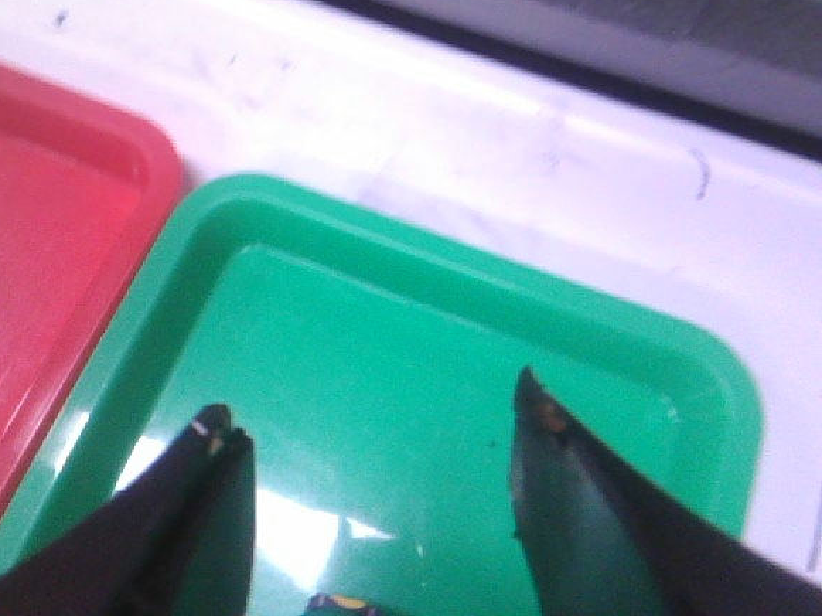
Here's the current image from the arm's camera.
The distance between the lens and the green tray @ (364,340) is 30.5 cm.
The arm's lateral step to align the jaws with the green tray is 0.5 cm left.
